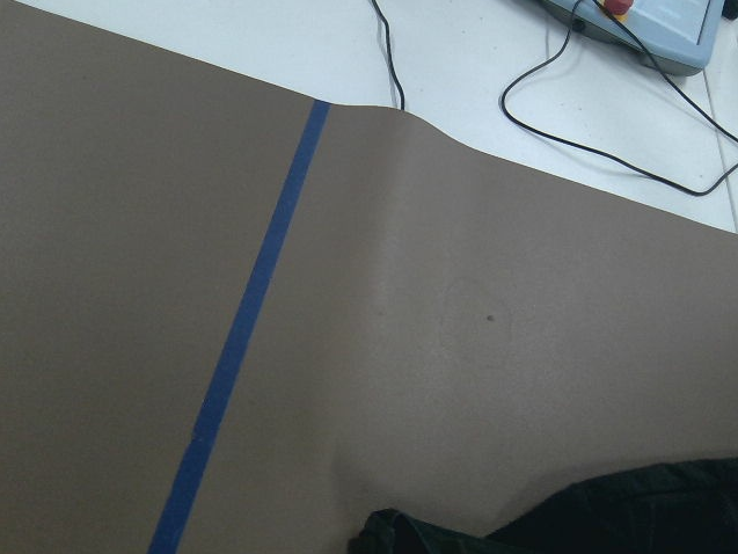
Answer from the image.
Figure out whether the spot at pixel (701, 182) or the spot at pixel (147, 481) is nearer the camera.
(A) the spot at pixel (147, 481)
(B) the spot at pixel (701, 182)
Answer: A
Figure out whether the spot at pixel (112, 376) or the spot at pixel (11, 57) is nearer the camera.
(A) the spot at pixel (112, 376)
(B) the spot at pixel (11, 57)
Answer: A
Figure out whether the spot at pixel (698, 463) or the spot at pixel (674, 259) is nearer the camera.
(A) the spot at pixel (698, 463)
(B) the spot at pixel (674, 259)
Answer: A
Could you estimate how far the spot at pixel (145, 292) is from the camera?
(A) 24.9 centimeters
(B) 46.5 centimeters
Answer: A
